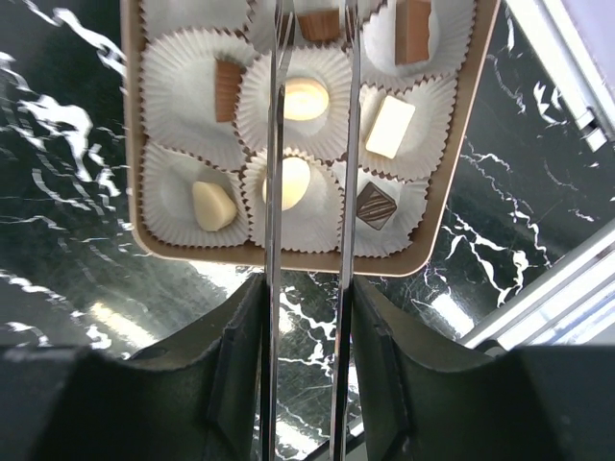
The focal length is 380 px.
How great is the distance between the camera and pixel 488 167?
285mm

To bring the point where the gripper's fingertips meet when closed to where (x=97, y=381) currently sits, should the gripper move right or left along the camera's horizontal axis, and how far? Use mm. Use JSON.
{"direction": "left", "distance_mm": 20}

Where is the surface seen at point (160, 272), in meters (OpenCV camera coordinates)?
(-0.116, 0.029, 0.289)

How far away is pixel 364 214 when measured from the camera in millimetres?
271

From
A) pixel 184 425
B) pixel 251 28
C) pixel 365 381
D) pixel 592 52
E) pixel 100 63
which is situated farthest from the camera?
pixel 592 52

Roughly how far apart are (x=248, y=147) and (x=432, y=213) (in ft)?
0.414

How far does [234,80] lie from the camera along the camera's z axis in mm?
224

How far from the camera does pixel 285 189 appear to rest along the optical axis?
25.2 centimetres

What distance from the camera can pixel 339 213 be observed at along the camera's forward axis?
0.255 meters

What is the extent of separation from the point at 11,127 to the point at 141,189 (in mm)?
104

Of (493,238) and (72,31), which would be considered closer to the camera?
(72,31)

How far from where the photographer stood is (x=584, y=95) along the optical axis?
27.4 centimetres

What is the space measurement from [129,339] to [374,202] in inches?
8.93

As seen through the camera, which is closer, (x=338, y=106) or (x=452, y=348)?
(x=452, y=348)

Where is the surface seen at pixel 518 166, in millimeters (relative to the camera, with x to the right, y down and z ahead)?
(160, -52, 288)

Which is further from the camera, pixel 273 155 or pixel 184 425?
pixel 273 155

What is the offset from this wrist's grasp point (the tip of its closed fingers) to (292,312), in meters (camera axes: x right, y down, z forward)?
(-0.014, 0.046, 0.166)

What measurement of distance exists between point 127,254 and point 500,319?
322mm

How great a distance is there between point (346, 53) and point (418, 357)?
7.84 inches

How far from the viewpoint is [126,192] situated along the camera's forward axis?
264 mm

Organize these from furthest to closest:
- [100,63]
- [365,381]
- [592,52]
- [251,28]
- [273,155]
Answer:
[592,52], [100,63], [251,28], [273,155], [365,381]

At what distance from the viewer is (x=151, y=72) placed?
21.3cm

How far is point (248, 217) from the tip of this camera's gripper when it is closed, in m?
0.110

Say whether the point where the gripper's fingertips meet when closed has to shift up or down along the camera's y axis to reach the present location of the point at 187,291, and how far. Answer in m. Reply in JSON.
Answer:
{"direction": "down", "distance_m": 0.026}

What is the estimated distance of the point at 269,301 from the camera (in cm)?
13.2

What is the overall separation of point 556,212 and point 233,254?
261 millimetres

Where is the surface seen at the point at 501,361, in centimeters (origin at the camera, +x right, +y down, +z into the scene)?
(1.9, 1.3, 3.8)
